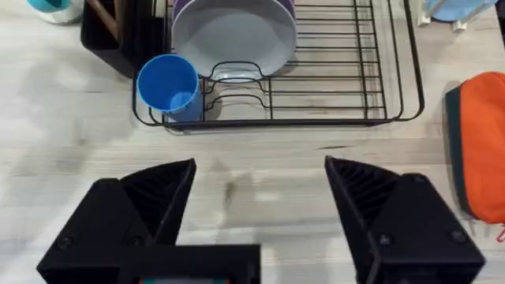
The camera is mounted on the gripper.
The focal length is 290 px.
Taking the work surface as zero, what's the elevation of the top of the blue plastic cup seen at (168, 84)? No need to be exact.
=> 123 millimetres
